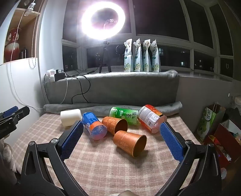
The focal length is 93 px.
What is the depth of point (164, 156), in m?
0.213
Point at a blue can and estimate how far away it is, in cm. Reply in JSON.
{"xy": [94, 128], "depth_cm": 28.6}
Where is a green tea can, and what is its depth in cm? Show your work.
Location: (124, 115)
Opposite edges: (109, 113), (137, 118)
Span in the image = sqrt((137 - 109)**2 + (118 - 113)**2) = 28 px
Actual span ~ 11.7 cm
Distance = focal length * actual span / span in the image = 93 * 11.7 / 28 = 38.9 cm
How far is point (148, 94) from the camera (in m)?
0.457
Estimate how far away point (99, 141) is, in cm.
29.9
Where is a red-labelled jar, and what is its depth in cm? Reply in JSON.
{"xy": [150, 119], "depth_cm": 30.8}
